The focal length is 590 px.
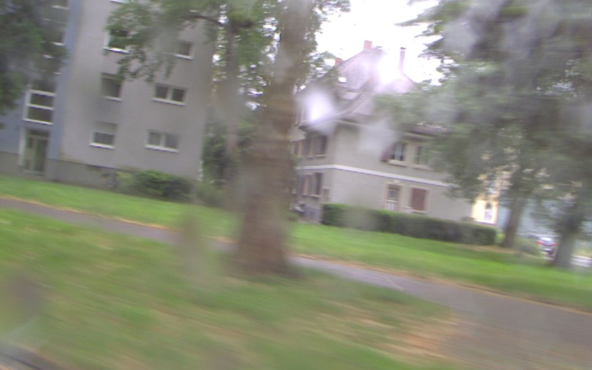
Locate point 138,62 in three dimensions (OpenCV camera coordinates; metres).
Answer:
(-9.34, -7.02, 35.48)

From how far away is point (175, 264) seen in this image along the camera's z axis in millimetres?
7777

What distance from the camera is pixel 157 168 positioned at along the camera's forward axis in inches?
1409

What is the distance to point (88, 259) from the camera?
7515 mm

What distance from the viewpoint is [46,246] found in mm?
8331

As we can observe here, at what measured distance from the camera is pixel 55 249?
321 inches

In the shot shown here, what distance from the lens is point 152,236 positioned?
1219 centimetres

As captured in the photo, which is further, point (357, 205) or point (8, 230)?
point (357, 205)

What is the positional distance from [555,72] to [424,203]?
95.8 feet

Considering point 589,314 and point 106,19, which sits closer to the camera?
point 589,314

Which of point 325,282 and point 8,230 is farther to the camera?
point 8,230

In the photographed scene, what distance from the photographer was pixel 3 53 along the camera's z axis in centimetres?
2520

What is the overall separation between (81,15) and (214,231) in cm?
2539

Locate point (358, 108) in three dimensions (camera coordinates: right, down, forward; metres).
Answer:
(4.33, -5.05, 40.59)

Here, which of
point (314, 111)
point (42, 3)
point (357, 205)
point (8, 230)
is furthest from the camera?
point (314, 111)

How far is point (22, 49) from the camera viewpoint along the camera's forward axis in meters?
24.4

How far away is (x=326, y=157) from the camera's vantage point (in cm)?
4174

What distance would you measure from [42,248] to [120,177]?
26505 mm

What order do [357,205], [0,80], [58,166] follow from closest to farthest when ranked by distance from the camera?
[0,80]
[58,166]
[357,205]

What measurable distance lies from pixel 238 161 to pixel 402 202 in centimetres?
1482

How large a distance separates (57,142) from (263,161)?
29040 mm

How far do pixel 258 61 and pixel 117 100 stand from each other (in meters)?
8.92

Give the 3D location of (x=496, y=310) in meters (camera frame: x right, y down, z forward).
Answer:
(2.95, 1.77, 8.57)
